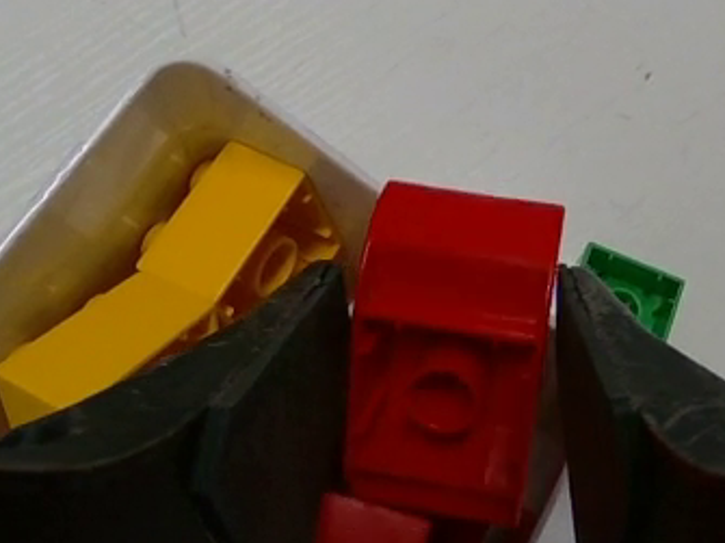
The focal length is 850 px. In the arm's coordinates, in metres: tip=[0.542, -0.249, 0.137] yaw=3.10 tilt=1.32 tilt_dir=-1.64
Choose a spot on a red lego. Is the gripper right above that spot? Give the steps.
Red lego: pixel (457, 273)
Going straight down, the gripper lands at: (446, 285)
Gap right in the picture ≈ 0.001 m
Gap up in the picture ≈ -0.002 m
Picture right, in the arm's axes = (cos(yaw), sin(yaw)) = (cos(3.10), sin(3.10)) = (-0.999, 0.042)
Picture up, in the arm's axes = (-sin(yaw), cos(yaw)) = (-0.042, -0.999)
Move = gap right × picture right + gap up × picture up = 0.001 × (-0.999, 0.042) + (-0.002) × (-0.042, -0.999) = (-0.001, 0.002) m
Goal = tip + move = (0.542, -0.249) + (-0.001, 0.002) = (0.541, -0.247) m
Distance to move = √((-0.001)² + 0.002²) = 0.002 m
Lined up (within 0.02 m)? 0.002 < 0.02, so yes
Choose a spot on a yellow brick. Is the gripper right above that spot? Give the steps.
Yellow brick: pixel (130, 323)
Going straight down, the gripper lands at: (446, 285)
Gap right in the picture ≈ -0.054 m
Gap up in the picture ≈ -0.007 m
Picture right, in the arm's axes = (cos(yaw), sin(yaw)) = (cos(3.10), sin(3.10)) = (-0.999, 0.042)
Picture up, in the arm's axes = (-sin(yaw), cos(yaw)) = (-0.042, -0.999)
Move = gap right × picture right + gap up × picture up = -0.054 × (-0.999, 0.042) + (-0.007) × (-0.042, -0.999) = (0.054, 0.005) m
Goal = tip + move = (0.542, -0.249) + (0.054, 0.005) = (0.596, -0.244) m
Distance to move = √(0.054² + 0.005²) = 0.054 m
Lined up (within 0.02 m)? 0.054 ≥ 0.02, so no
